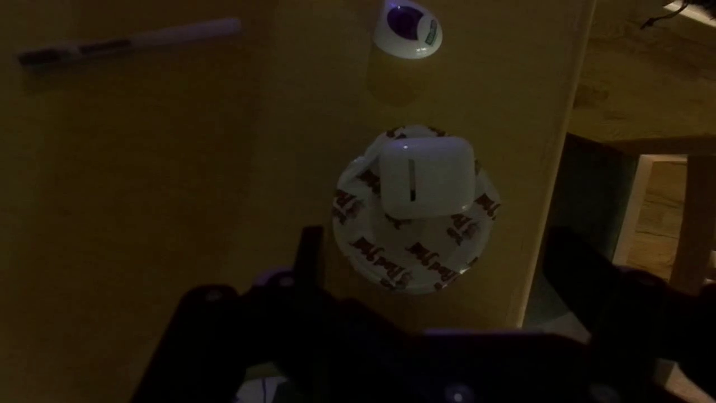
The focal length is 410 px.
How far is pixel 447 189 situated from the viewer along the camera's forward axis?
225mm

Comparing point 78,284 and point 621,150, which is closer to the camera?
point 78,284

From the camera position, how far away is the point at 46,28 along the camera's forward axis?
0.892ft

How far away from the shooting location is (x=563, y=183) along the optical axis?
688mm

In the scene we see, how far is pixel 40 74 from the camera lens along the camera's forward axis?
27.3 cm

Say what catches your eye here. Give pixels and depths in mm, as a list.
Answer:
- tub (414,257): 242 mm
- pen (128,42): 280 mm

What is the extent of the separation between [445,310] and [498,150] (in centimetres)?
13.7

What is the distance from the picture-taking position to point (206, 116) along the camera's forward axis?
294 mm

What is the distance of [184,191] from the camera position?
0.294 meters

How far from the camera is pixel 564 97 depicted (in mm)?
342

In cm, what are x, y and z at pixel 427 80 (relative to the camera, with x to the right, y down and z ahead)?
(5.3, -9.5, 32.2)

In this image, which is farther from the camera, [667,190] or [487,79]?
[667,190]

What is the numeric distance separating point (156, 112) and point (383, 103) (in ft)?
0.537

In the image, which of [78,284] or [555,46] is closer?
[78,284]

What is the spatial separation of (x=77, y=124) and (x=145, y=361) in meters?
0.174

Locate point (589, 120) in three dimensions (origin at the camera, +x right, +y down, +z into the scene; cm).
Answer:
(71.4, -25.5, 128.0)

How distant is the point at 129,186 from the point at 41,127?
0.217 feet

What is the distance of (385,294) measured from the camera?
326 millimetres
